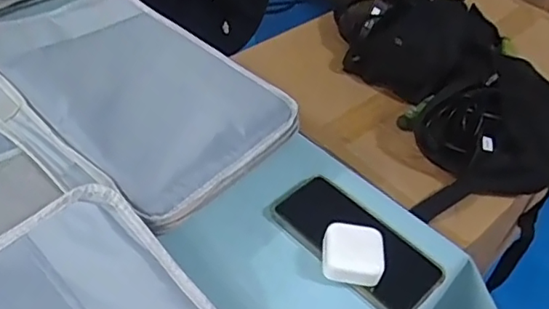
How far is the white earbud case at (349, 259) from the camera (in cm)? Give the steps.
Edges: (353, 224), (354, 285)
Actual span ~ 5.7 cm
Span in pixels = sqrt((354 - 353)**2 + (285 - 224)**2) = 61 px
Focal length ~ 570 px
Distance from the camera = focal length * actual span / span in pixels = 570 * 5.7 / 61 = 53.3 cm
